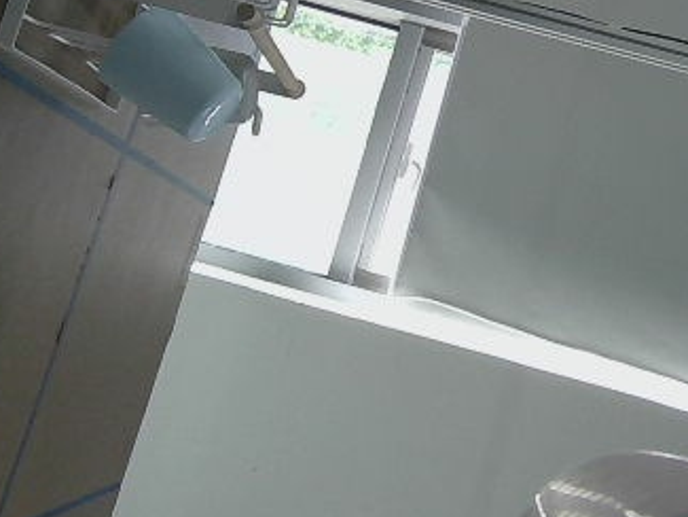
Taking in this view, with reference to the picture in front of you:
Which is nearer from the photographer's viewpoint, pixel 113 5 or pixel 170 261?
pixel 113 5

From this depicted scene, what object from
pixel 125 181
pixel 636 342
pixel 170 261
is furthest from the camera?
pixel 636 342

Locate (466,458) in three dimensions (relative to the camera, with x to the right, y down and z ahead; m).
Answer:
(0.309, 0.499, 2.494)

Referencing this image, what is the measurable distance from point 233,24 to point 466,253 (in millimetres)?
1930

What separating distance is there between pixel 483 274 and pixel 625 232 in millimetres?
388

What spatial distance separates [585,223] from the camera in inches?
99.81

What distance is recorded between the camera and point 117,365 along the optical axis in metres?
1.22

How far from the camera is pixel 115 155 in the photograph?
100.8 centimetres

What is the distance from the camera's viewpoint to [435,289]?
2.59 meters

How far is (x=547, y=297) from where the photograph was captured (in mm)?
2545

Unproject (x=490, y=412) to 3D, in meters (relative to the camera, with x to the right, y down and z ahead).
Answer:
(0.367, 0.385, 2.487)

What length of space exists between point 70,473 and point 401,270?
1.51m

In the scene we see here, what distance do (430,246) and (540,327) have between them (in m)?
0.35

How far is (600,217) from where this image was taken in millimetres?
2530

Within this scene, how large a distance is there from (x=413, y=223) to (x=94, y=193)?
166.5cm

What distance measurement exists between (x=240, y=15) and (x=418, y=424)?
6.315 ft

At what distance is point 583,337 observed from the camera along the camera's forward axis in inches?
99.64

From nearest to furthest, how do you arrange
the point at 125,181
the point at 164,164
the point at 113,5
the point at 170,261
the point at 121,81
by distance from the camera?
the point at 121,81 < the point at 113,5 < the point at 125,181 < the point at 164,164 < the point at 170,261

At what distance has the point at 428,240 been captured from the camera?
259.2 cm

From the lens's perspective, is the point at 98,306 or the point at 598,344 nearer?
the point at 98,306

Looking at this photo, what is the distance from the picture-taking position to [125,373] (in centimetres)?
126.5

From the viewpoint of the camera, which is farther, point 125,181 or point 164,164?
point 164,164

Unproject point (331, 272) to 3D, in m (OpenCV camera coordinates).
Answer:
(-0.033, 0.037, 2.750)
